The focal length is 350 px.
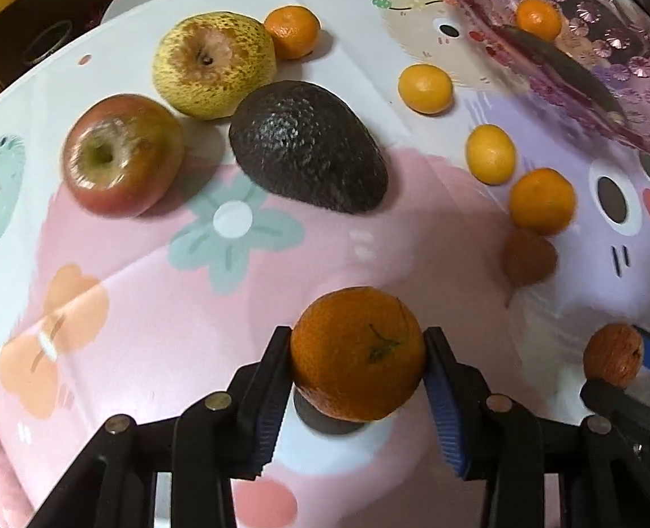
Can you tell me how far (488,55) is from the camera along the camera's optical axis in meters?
0.226

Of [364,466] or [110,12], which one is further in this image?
[110,12]

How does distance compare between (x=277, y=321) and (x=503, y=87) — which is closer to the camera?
(x=277, y=321)

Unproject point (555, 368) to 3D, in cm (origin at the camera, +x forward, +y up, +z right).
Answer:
(16.3, -6.3, 13.1)

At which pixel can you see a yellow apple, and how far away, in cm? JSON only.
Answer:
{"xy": [214, 64], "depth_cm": 15.3}

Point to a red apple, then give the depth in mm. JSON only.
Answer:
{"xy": [122, 155], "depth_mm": 132}

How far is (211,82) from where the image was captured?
15.4cm

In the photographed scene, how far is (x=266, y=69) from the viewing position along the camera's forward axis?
168mm

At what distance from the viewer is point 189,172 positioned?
0.600 ft

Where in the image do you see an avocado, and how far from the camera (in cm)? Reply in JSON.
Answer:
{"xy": [308, 155], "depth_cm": 13.9}

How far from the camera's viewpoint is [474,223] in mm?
183

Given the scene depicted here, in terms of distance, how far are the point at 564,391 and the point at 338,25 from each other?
0.981 ft

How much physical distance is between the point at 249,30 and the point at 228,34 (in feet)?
0.040

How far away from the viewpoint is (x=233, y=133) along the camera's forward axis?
14.4 centimetres

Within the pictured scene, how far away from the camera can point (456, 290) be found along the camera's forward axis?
0.173 metres

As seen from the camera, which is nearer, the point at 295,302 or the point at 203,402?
the point at 203,402

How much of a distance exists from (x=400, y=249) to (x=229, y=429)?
0.420 feet

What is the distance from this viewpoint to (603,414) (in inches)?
3.92

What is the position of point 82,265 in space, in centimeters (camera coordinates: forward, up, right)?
(16.6, -0.2, -14.0)

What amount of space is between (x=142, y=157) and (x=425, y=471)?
201mm
